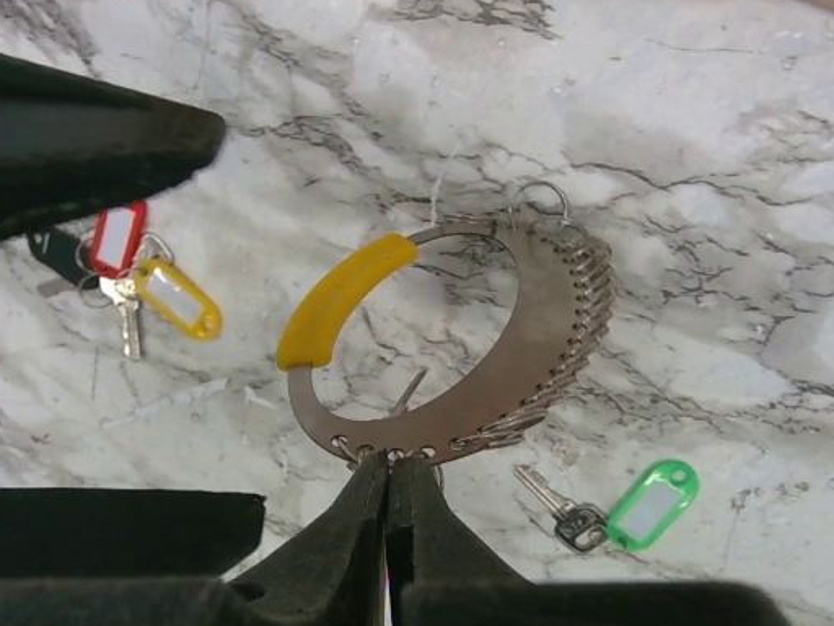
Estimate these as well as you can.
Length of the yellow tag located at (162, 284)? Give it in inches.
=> About 1.9 inches
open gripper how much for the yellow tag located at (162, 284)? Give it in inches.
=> About 0.8 inches
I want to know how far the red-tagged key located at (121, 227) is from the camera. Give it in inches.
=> About 12.1 inches
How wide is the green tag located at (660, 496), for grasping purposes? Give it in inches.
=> About 0.9 inches
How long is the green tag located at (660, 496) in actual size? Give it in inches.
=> About 1.9 inches
